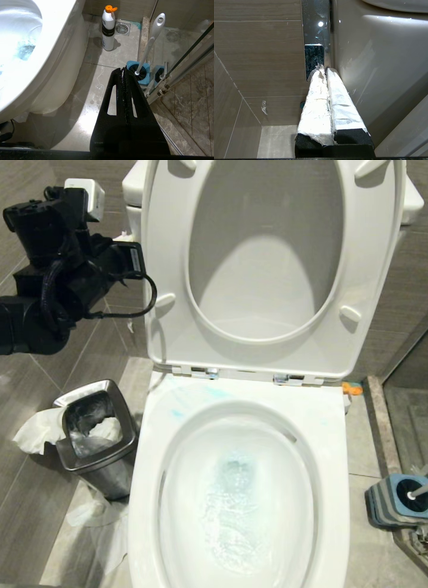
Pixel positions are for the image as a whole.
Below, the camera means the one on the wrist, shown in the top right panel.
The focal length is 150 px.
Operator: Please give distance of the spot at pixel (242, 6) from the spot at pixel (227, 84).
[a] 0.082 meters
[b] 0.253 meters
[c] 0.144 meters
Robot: b
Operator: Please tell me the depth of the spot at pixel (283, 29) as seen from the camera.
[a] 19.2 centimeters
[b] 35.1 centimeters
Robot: b
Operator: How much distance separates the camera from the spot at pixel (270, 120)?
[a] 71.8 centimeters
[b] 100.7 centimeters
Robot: a
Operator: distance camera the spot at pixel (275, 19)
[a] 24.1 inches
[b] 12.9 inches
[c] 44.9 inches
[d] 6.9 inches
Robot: b
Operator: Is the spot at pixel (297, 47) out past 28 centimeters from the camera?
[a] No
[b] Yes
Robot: b
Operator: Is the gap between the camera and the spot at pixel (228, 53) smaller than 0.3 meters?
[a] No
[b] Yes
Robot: a
